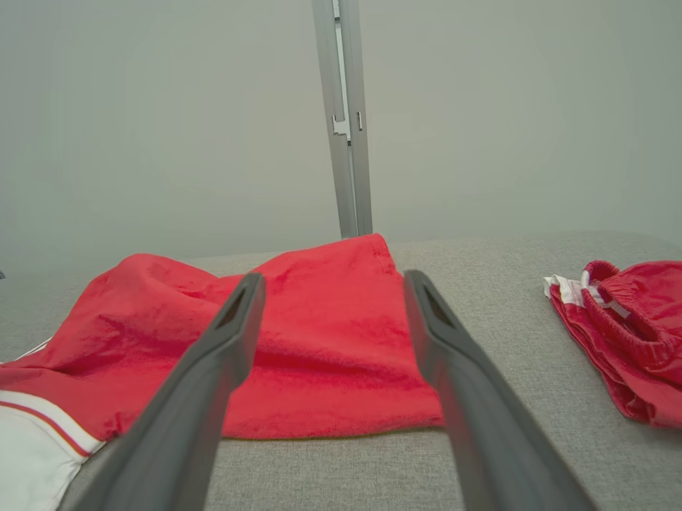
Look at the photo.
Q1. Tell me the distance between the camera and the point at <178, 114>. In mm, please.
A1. Somewhere near 684 mm.

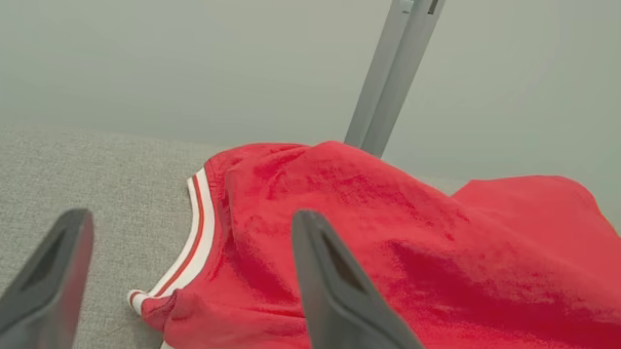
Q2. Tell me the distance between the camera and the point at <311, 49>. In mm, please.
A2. Somewhere near 736 mm.

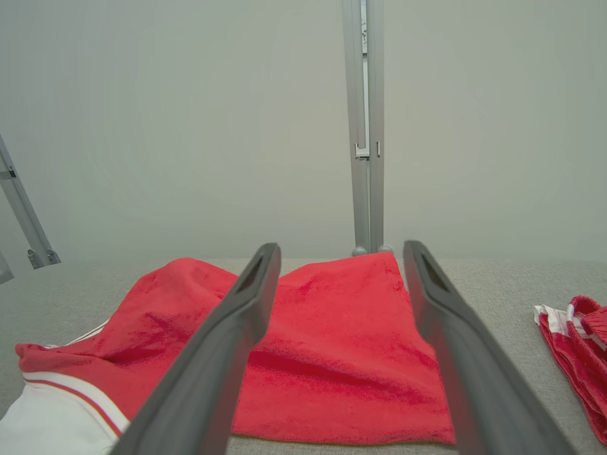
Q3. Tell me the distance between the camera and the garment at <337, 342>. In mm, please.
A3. Somewhere near 301 mm.

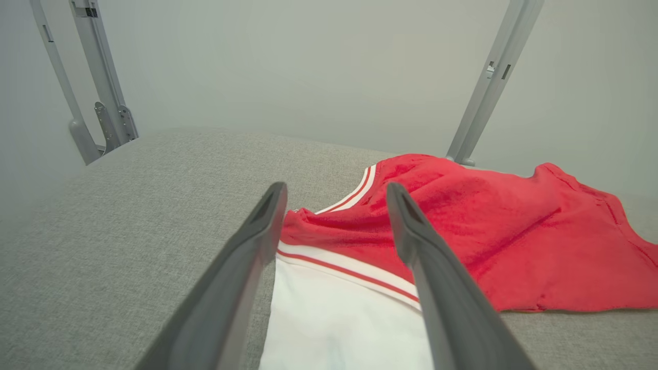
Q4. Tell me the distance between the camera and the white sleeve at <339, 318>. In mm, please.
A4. Somewhere near 178 mm.

